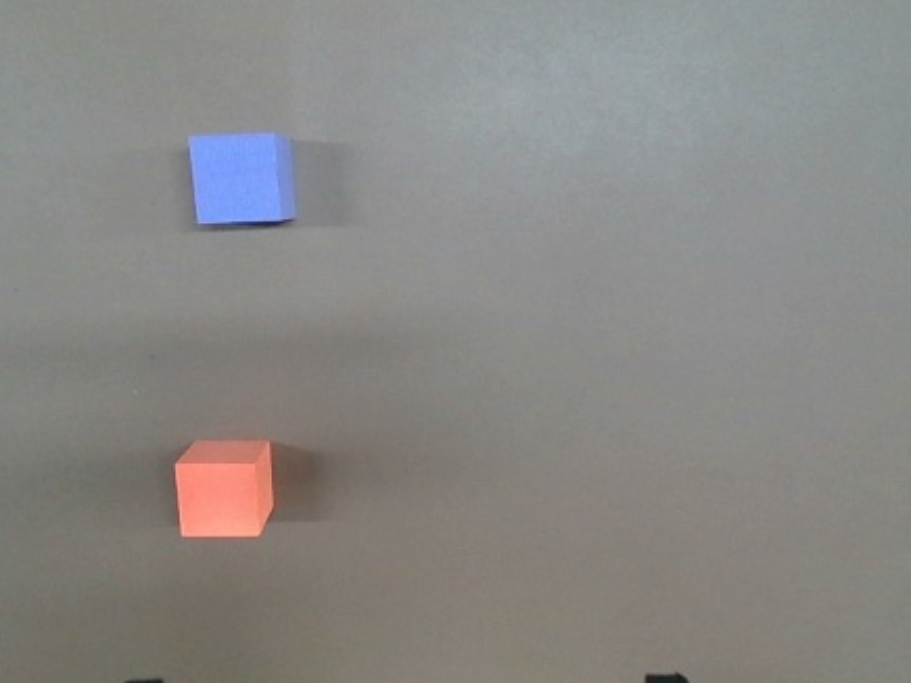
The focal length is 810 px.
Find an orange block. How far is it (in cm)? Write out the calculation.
Pixel: (226, 487)
Opposite edges: (178, 488), (272, 488)
Apparent size = 272 − 178 = 94 px
True size ≈ 7.2 cm
Depth = focal length × true size / apparent size = 810 × 7.2 / 94 = 62.0 cm
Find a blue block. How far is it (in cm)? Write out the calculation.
Pixel: (239, 172)
Opposite edges: (194, 181), (294, 176)
Apparent size = √((294 − 194)² + (181 − 176)²) = 100 px
True size ≈ 7.0 cm
Depth = focal length × true size / apparent size = 810 × 7.0 / 100 = 56.7 cm
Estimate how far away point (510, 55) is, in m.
0.600
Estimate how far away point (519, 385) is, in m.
0.664
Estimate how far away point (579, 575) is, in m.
0.708
